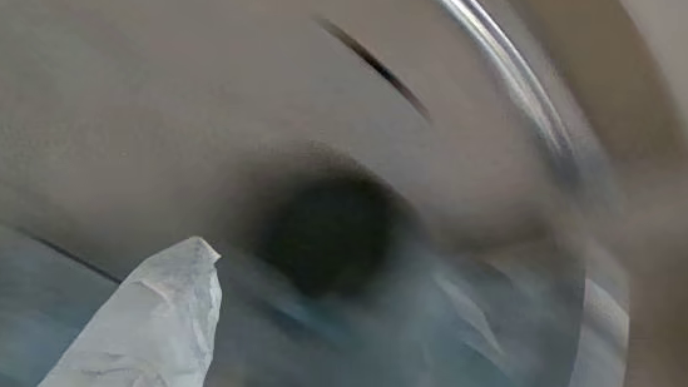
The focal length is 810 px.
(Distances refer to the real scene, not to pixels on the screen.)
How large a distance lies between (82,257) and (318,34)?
0.293 ft

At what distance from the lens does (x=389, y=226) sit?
0.234 metres

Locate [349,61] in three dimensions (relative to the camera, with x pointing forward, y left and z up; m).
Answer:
(0.242, -0.003, 0.037)

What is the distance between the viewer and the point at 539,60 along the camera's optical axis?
24.8cm

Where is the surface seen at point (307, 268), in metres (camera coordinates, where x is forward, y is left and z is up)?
(0.228, 0.009, -0.021)

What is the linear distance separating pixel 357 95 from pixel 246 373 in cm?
8.5

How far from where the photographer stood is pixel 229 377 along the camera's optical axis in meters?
0.218

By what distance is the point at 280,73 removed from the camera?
0.239 m

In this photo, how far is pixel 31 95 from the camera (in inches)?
8.99

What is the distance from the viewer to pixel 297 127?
23.6cm

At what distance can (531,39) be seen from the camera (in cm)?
24.9

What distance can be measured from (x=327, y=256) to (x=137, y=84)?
0.224 ft

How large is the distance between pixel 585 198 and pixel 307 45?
0.094 meters

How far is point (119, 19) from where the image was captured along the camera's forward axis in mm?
236

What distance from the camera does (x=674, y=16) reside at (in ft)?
0.857

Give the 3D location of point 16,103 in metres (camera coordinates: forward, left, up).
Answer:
(0.227, 0.082, 0.022)

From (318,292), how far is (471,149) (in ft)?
0.205
